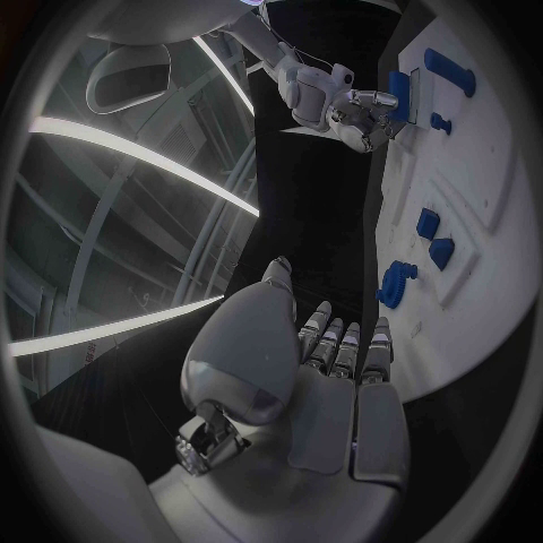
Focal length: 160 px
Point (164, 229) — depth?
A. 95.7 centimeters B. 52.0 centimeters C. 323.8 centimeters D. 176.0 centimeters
D
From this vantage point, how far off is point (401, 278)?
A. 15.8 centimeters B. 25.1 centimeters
A
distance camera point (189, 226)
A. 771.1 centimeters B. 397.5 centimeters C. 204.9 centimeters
C
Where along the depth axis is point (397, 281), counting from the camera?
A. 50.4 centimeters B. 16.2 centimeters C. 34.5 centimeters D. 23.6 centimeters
B
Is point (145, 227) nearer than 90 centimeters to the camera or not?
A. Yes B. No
B
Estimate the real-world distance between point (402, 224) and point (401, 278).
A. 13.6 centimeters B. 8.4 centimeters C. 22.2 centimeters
B
